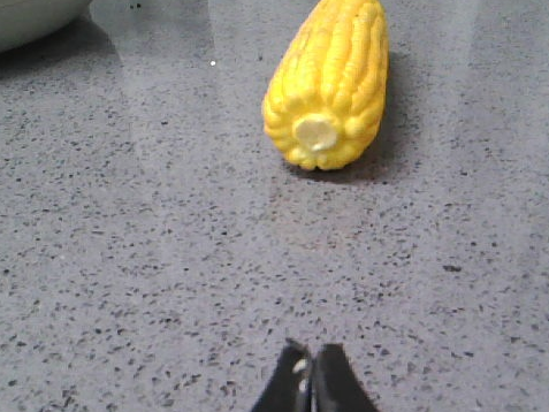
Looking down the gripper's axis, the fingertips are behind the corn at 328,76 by 13.5 centimetres.
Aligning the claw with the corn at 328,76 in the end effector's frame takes 0.8 centimetres right and 4.9 centimetres up.
